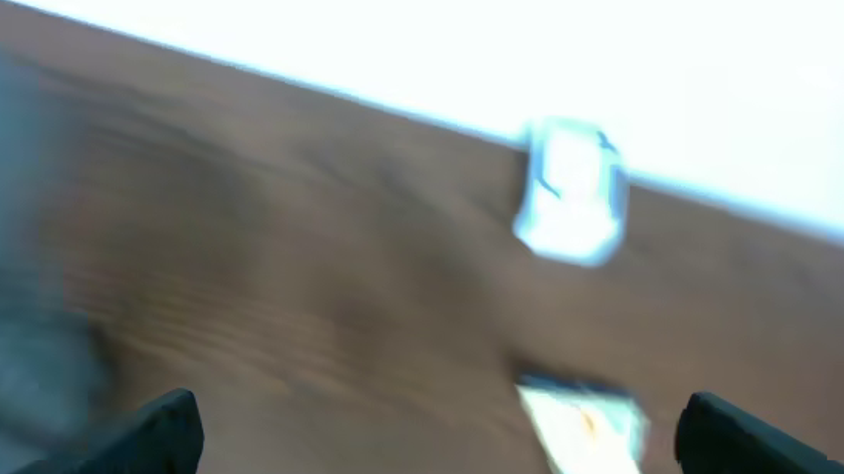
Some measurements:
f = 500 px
Query: Before grasping the barcode scanner at (x=572, y=191), does the gripper need to go left?
A) No
B) Yes
Result: A
Query: Determine the left-right offset of the snack packet at (x=587, y=428) from the fingertips.
A) 12.9 centimeters right
B) 12.9 centimeters left
Result: A
Query: What advance is still needed to bring the fingertips level with the barcode scanner at (x=572, y=191)?
A) 19.9 centimeters
B) 9.9 centimeters
C) 40.1 centimeters
Result: C
